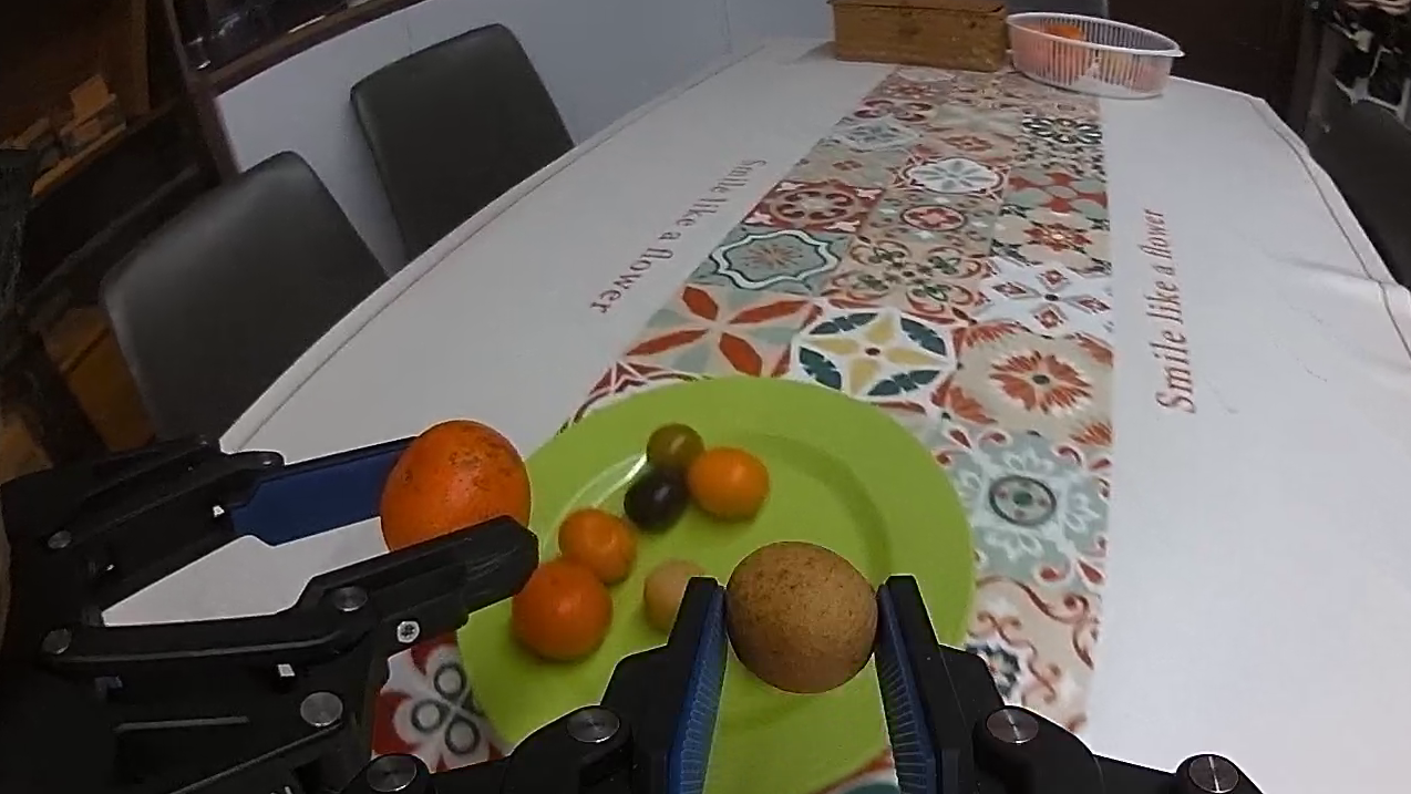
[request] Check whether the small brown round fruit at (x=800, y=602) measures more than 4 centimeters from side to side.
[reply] no
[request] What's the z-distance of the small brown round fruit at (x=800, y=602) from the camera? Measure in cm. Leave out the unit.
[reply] 10.8
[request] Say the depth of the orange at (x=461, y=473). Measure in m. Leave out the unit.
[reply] 0.144
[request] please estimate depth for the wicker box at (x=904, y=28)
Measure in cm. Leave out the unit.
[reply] 88.2
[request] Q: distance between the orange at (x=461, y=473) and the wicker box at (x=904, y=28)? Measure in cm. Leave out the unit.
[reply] 96.7
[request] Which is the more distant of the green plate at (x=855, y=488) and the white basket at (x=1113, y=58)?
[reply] white basket
